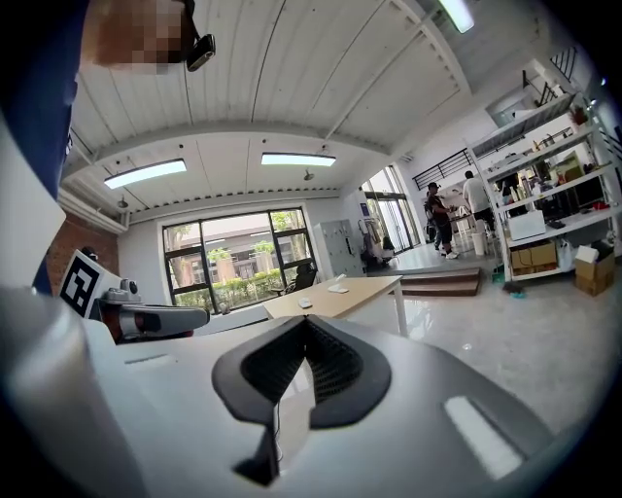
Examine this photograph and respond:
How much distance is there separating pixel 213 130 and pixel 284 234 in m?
2.599

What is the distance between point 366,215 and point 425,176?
10.405 ft

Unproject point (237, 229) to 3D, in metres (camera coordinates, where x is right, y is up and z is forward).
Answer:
(-1.631, 0.308, 3.148)

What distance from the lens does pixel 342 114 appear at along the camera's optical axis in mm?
1452

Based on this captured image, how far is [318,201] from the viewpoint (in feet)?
12.535

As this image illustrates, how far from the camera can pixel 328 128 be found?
1803 millimetres

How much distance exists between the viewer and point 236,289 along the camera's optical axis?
2.888 m

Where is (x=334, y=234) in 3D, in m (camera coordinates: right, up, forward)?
(0.584, 0.174, 3.284)

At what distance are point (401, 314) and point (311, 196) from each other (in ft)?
10.590

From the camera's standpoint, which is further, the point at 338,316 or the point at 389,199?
the point at 389,199

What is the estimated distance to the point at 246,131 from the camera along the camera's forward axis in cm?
133.2

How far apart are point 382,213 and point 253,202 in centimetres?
418.0

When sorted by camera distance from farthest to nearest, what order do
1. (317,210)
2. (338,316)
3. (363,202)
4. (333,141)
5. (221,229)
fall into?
(363,202), (317,210), (221,229), (333,141), (338,316)

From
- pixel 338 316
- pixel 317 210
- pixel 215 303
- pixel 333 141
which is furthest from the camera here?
pixel 317 210

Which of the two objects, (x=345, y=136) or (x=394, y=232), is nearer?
(x=345, y=136)

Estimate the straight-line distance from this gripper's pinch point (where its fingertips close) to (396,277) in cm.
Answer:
120.4

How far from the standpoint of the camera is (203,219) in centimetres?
283.7

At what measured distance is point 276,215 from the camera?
3.565 meters

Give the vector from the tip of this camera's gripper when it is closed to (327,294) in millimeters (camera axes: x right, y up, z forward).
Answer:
(160, -387, 1094)

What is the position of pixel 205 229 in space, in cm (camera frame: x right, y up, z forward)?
(-228.4, 29.7, 284.1)

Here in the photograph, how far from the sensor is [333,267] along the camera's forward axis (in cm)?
309.2

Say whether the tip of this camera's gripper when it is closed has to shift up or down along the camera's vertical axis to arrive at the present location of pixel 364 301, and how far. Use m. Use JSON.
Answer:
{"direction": "down", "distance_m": 0.306}

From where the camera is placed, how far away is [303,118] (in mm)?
1532

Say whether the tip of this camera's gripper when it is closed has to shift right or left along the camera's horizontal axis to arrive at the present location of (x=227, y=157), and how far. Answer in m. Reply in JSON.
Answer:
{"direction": "left", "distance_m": 1.177}

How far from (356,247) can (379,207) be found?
7.583 feet

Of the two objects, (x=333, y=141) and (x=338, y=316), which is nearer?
(x=338, y=316)

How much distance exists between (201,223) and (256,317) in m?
2.326
